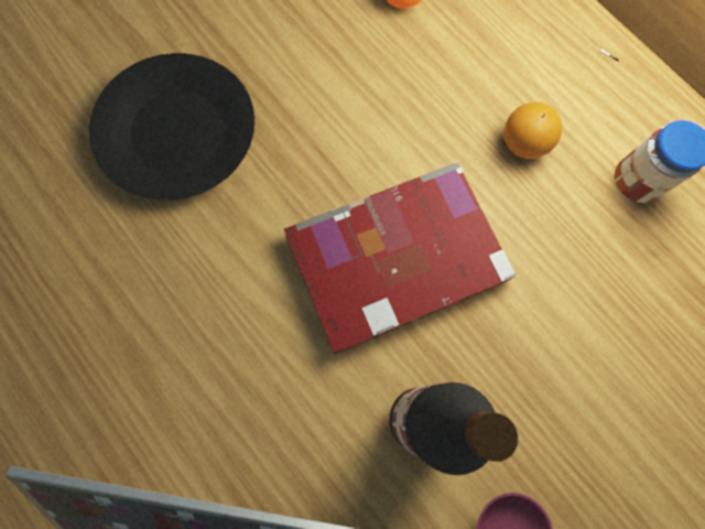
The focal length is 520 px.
closer to viewer point column 401, row 29 vs the book at column 397, row 256 - the book at column 397, row 256
more distant of the jar at column 662, row 161 / the plate at column 172, row 126 - the plate
point-to-point distance the book at column 397, row 256–the bottle at column 452, row 428 - 11.5 inches
depth reading for the bottle at column 452, row 428 - 15.0 inches
